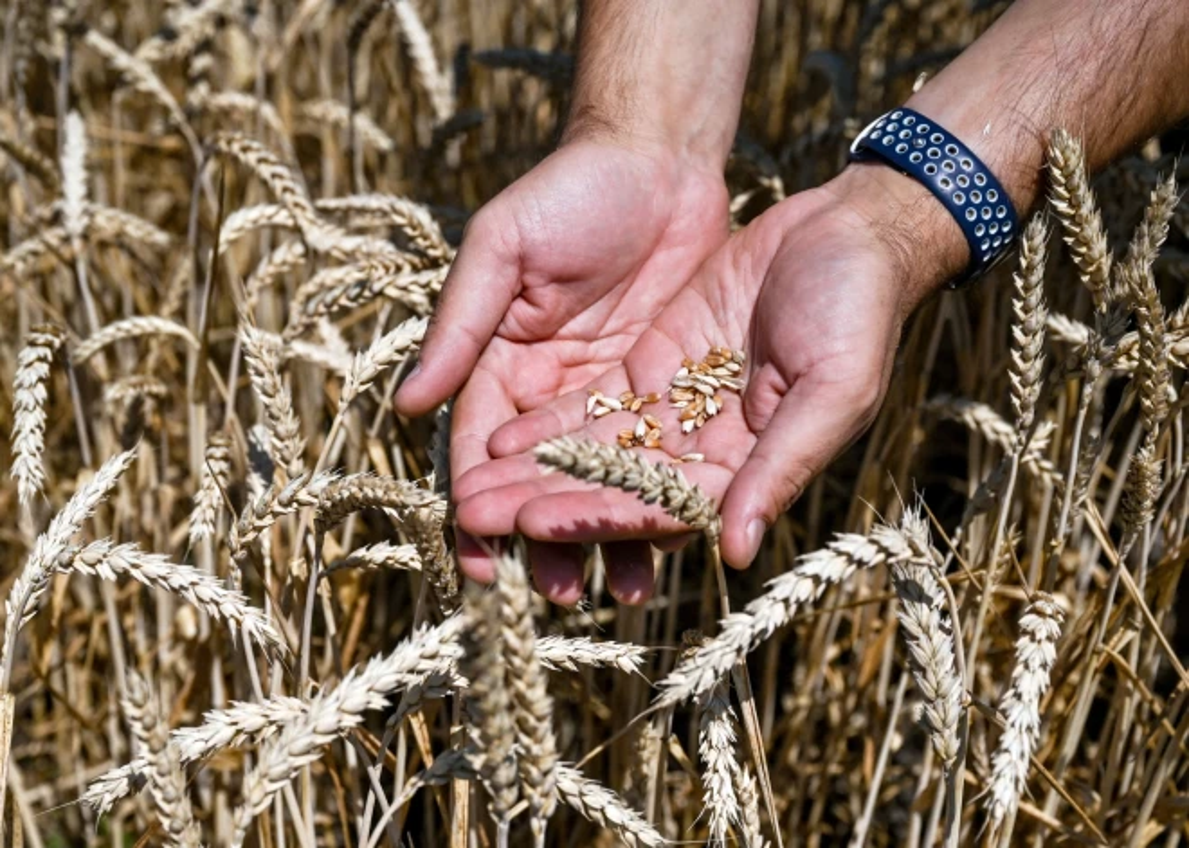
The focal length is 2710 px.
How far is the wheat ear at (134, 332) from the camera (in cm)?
92.1
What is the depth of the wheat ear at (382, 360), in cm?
83.4
